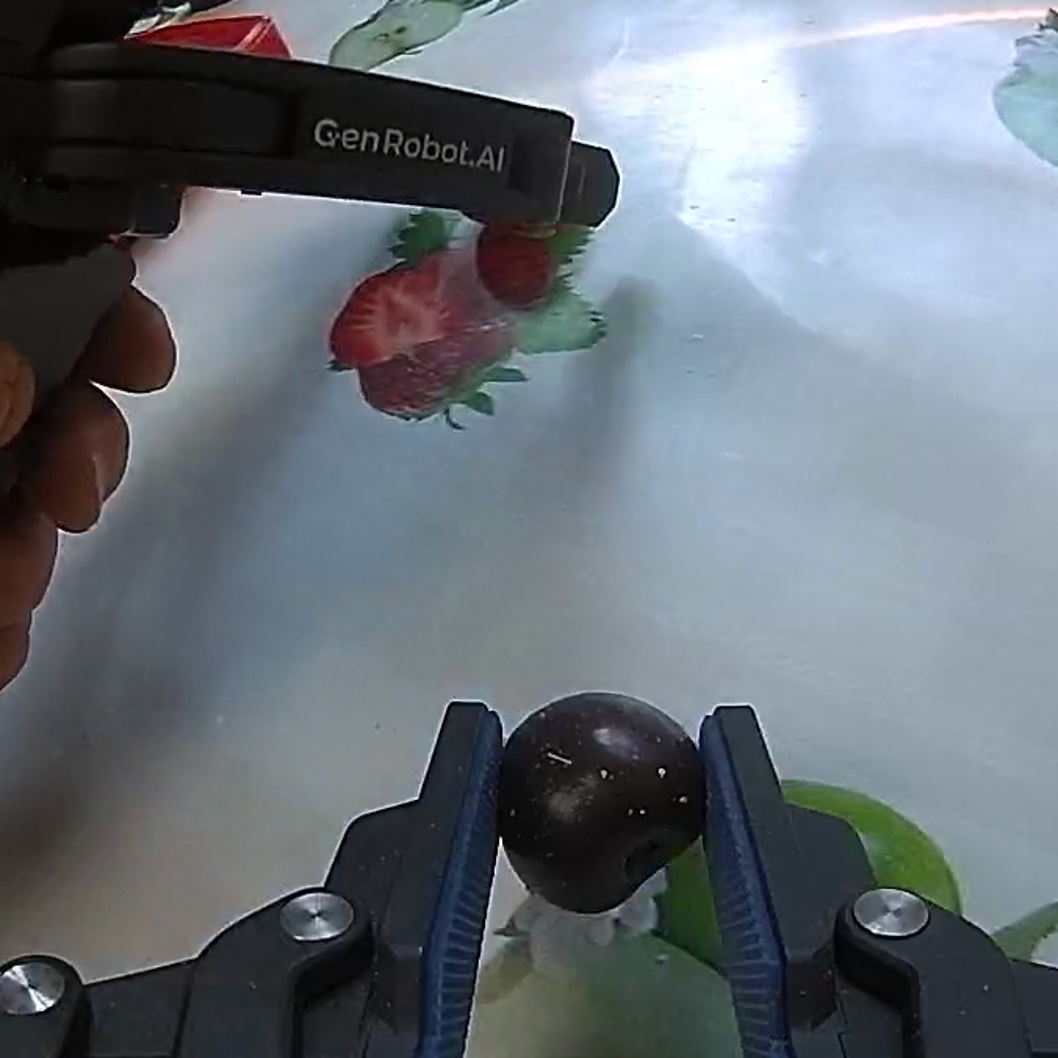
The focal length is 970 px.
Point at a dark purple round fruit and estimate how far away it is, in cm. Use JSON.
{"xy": [598, 773], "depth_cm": 11.0}
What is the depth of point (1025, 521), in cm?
16.2
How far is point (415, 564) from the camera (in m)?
0.191
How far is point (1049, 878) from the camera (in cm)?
12.5
